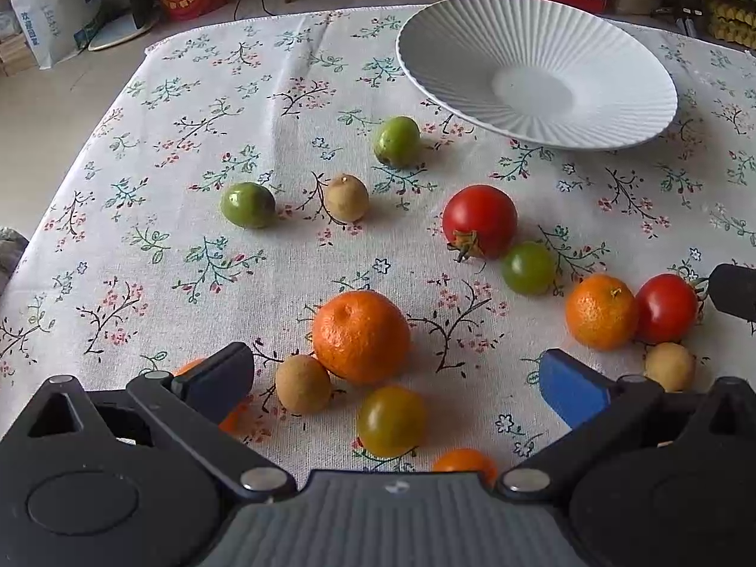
width across the yellow-green tomato near [391, 422]: 28 mm
the yellow-green tomato near [391, 422] to the white ribbed plate near [527, 68] straight line: 291 mm
deeper object, the big red tomato near [667, 301] vs the white ribbed plate: The white ribbed plate
